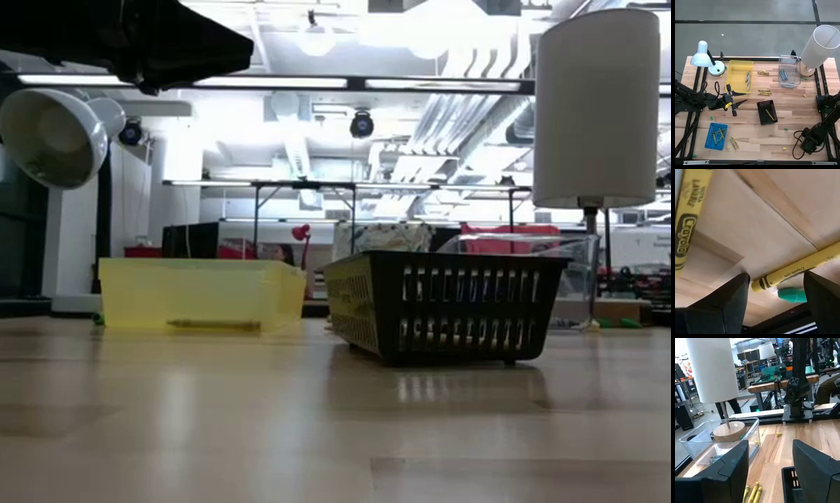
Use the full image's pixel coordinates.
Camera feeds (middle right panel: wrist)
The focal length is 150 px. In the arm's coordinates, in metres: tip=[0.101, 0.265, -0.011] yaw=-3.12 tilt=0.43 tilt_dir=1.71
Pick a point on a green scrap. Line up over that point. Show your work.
Green scrap: at (791, 295)
Where the gripper would land: (778, 276)
Offset right in the image ≈ 0.011 m
Offset up in the image ≈ -0.017 m
Image right, in the arm's axes = (cos(yaw), sin(yaw)) = (cos(-3.12), sin(-3.12)) = (-1.000, -0.022)
Image up, in the arm's axes = (-sin(yaw), cos(yaw)) = (0.022, -1.000)
Move = offset right × image right + offset up × image up = 0.011 × (-1.000, -0.022) + (-0.017) × (0.022, -1.000) = (-0.011, 0.017) m
Target = tip + move = (0.101, 0.265) + (-0.011, 0.017) = (0.090, 0.282) m
Distance to move = √((-0.011)² + 0.017²) = 0.02025 m
Lined up before the move (within 0.02 m)? 0.02025 ≥ 0.02, so no
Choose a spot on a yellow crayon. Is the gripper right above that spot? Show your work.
Yellow crayon: at (819, 259)
Where the gripper would land: (778, 276)
Offset right in the image ≈ 0.023 m
Offset up in the image ≈ 0.024 m
Image right, in the arm's axes = (cos(yaw), sin(yaw)) = (cos(-3.12), sin(-3.12)) = (-1.000, -0.022)
Image up, in the arm's axes = (-sin(yaw), cos(yaw)) = (0.022, -1.000)
Move = offset right × image right + offset up × image up = 0.023 × (-1.000, -0.022) + 0.024 × (0.022, -1.000) = (-0.022, -0.025) m
Target = tip + move = (0.101, 0.265) + (-0.022, -0.025) = (0.079, 0.240) m
Distance to move = √((-0.022)² + (-0.025)²) = 0.033 m
Lined up (within 0.02 m)? 0.033 ≥ 0.02, so no
